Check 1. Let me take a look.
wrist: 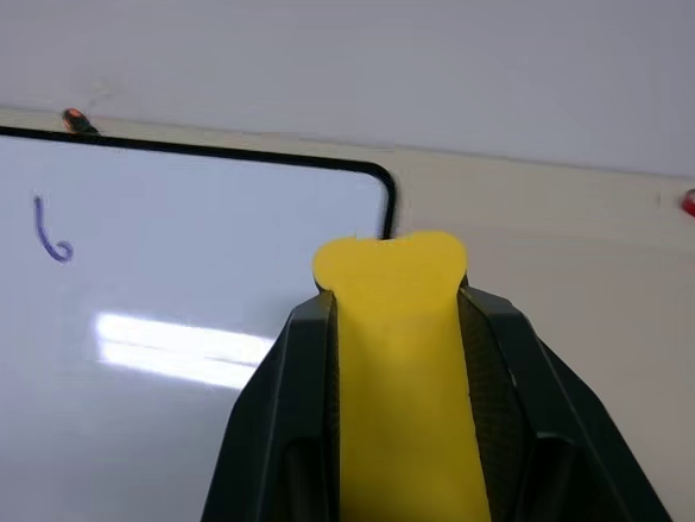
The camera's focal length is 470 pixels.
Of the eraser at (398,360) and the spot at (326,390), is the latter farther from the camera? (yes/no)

No

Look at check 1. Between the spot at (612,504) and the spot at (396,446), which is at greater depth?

spot at (396,446)

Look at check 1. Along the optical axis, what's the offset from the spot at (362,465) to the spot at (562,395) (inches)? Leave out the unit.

-0.9

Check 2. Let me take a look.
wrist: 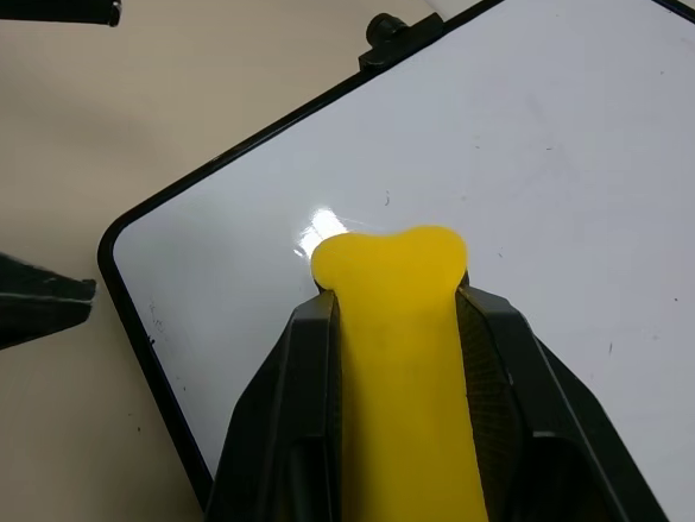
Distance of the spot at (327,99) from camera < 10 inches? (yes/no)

Yes

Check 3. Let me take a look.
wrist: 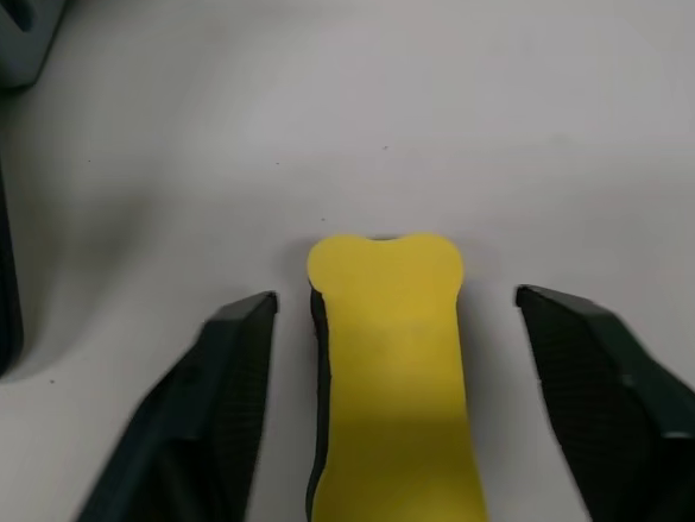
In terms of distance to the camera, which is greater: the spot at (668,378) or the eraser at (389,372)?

eraser at (389,372)

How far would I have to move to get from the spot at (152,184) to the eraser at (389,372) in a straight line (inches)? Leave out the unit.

3.5

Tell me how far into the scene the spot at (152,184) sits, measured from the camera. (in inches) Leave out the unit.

5.4

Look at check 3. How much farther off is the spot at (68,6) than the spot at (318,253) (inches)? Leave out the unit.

2.4

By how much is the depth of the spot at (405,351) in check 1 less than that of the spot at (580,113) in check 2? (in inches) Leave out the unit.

1.9

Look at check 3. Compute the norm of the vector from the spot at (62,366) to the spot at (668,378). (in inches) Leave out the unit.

5.0

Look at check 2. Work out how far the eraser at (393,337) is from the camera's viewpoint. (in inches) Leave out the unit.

3.7

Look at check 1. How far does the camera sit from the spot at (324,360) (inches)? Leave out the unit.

2.8

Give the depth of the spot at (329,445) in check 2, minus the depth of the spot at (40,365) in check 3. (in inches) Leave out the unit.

-2.1

